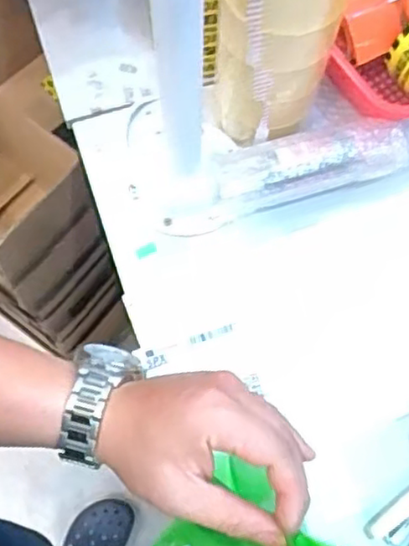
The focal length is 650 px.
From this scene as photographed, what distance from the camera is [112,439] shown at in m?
0.344

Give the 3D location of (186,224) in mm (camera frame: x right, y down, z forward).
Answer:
(-18, -48, 654)

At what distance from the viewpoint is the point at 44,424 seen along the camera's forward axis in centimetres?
34.8

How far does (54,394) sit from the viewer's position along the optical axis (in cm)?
35.2

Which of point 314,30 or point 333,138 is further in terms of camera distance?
point 333,138

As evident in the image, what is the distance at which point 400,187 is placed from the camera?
2.226ft

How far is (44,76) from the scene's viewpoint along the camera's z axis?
101.2cm

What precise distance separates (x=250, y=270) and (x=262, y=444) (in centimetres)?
33.9

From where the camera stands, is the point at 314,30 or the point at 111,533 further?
the point at 111,533

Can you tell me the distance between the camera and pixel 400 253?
2.159ft

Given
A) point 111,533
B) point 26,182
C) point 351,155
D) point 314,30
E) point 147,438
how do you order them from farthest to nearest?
point 111,533 > point 26,182 > point 351,155 > point 314,30 > point 147,438

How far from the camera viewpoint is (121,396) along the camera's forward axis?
1.152ft

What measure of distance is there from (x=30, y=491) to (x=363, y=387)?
887 mm

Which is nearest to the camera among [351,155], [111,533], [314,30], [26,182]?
[314,30]

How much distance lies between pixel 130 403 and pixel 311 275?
0.341m

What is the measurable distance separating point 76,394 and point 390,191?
44.1 cm

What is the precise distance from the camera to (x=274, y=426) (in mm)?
333

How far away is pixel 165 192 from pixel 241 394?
1.133 ft

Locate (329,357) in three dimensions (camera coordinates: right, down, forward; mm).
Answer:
(120, 81, 623)

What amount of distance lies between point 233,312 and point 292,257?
0.268 feet

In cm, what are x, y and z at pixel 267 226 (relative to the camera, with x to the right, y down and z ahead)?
(6.4, -4.7, 66.1)

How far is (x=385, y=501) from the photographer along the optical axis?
0.571 meters

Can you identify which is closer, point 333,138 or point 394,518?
point 394,518
